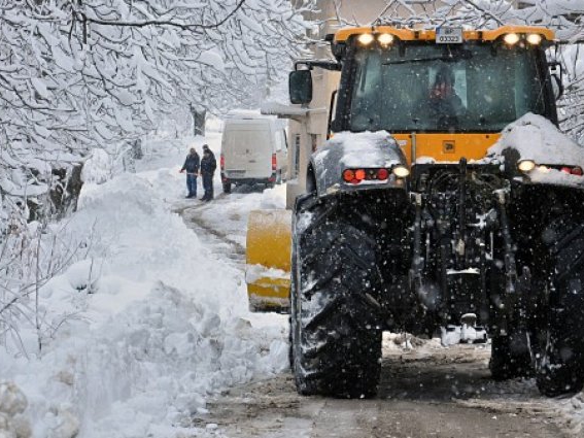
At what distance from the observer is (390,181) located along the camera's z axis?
1365 centimetres

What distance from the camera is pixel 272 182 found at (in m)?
78.2

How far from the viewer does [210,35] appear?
28040 mm

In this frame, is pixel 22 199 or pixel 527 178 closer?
pixel 527 178

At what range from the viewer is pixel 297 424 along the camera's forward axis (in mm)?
12914

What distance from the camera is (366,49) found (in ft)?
52.0

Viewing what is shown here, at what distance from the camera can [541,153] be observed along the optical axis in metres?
13.7

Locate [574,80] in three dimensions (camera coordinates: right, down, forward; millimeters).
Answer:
(2455, -1201, 19918)

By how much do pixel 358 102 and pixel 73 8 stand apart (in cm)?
419

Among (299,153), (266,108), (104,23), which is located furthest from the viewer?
(299,153)

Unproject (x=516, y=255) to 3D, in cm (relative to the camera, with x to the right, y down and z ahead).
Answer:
(141, 23, 1441)

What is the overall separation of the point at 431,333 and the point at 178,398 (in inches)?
63.0

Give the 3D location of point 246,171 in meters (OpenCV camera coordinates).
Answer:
(-1.52, -1.59, 77.08)

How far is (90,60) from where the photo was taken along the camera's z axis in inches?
709

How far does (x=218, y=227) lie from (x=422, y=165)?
124 feet

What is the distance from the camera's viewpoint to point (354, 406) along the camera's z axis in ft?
45.7

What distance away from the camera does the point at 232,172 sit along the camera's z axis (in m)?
77.3

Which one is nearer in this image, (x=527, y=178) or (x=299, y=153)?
(x=527, y=178)

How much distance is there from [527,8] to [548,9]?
3.10ft

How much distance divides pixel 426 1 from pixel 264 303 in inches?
119

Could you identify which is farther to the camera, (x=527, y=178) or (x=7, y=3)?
(x=7, y=3)

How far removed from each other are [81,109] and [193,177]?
5387 centimetres

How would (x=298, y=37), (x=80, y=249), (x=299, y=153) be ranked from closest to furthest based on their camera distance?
(x=80, y=249)
(x=298, y=37)
(x=299, y=153)
